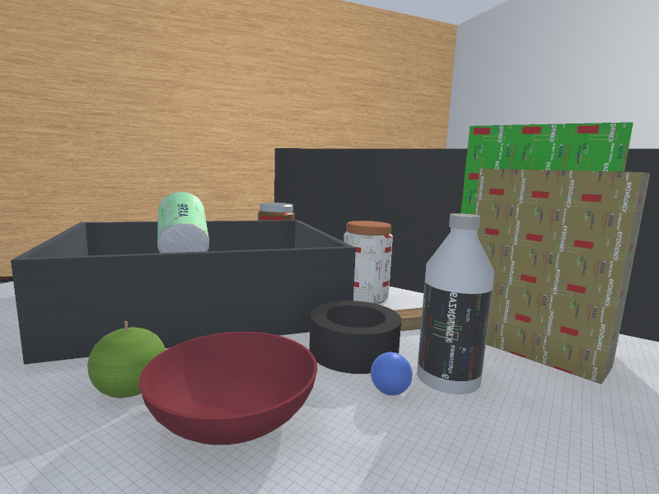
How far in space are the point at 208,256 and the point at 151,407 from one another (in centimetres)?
21.9

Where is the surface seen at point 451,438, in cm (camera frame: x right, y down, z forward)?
(10.6, 16.7, 33.9)

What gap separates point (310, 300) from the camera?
541 mm

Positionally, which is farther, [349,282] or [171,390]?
[349,282]

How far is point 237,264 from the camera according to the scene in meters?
0.496

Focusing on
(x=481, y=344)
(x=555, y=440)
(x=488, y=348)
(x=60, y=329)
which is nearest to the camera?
(x=555, y=440)

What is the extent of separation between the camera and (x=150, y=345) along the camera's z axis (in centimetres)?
37.5

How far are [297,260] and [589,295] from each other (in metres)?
0.348

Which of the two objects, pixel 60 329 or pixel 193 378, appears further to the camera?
pixel 60 329

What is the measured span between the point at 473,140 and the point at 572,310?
0.893ft

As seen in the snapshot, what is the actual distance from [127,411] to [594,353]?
49.4 cm

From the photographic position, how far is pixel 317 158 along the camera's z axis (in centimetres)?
120.8

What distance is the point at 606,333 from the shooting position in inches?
16.87

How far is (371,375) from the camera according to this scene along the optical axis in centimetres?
39.8

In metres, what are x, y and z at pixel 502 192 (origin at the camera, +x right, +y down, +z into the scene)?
(0.219, -0.069, 0.492)

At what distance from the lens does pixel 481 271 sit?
38.6 centimetres

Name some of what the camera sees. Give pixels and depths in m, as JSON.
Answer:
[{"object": "bottle", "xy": [455, 310], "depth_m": 0.391}, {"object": "bowl", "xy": [228, 386], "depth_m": 0.396}, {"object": "box", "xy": [559, 262], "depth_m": 0.454}]

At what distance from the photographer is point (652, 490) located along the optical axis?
11.42 inches
